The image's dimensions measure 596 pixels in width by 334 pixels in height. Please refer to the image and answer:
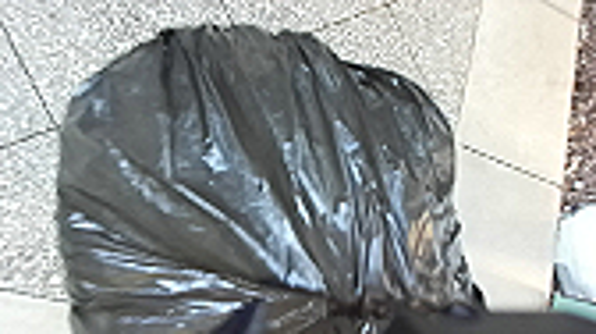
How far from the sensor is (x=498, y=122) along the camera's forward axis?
123.1 cm

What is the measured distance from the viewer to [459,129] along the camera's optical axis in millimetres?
1142

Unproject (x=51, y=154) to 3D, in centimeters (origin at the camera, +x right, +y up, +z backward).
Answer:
(-57.3, 2.9, -74.7)

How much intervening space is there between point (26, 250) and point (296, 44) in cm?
83.4

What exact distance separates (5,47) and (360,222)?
981mm

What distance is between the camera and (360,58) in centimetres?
100.5

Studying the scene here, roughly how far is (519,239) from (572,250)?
0.27 metres

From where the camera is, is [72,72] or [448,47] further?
[448,47]

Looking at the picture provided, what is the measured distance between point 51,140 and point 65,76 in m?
0.16

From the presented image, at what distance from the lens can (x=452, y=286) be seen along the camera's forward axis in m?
0.17

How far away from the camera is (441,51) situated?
120.2 centimetres

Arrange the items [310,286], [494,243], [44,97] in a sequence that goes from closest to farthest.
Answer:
[310,286] → [44,97] → [494,243]

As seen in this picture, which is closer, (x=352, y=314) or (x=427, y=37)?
(x=352, y=314)

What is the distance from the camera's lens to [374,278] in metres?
0.14

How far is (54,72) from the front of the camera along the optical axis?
2.541 feet

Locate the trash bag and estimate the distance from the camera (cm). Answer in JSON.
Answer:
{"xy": [257, 168], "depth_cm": 14.6}

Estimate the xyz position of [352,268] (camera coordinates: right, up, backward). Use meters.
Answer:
(0.024, -0.044, -0.138)

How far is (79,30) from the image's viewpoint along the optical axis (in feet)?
2.63
